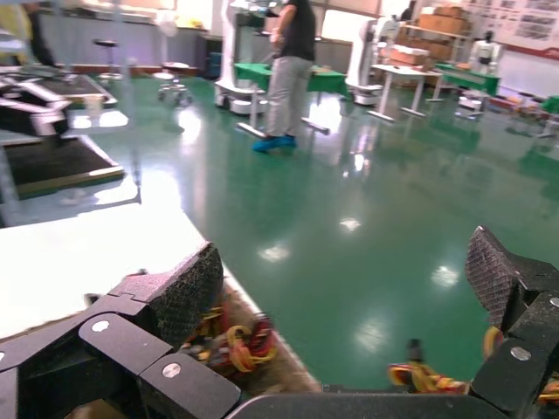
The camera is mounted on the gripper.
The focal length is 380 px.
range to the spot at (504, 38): 484.5 centimetres.
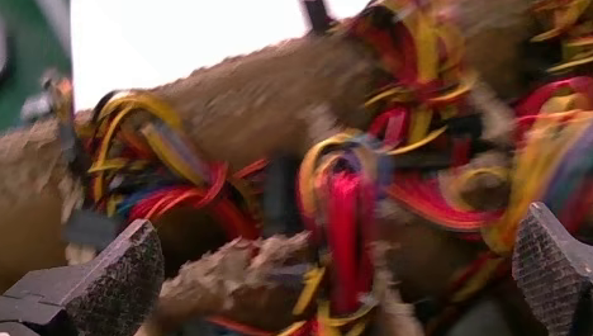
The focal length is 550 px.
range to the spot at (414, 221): 25.0 centimetres.
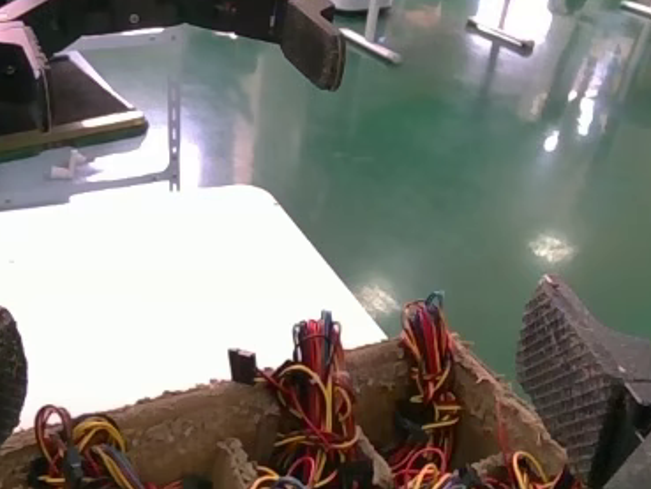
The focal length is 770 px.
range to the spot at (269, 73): 331.3 centimetres.
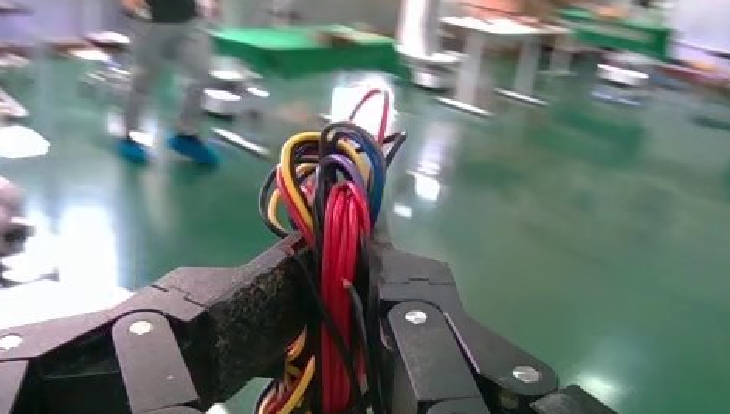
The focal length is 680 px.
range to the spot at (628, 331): 235.4 centimetres.
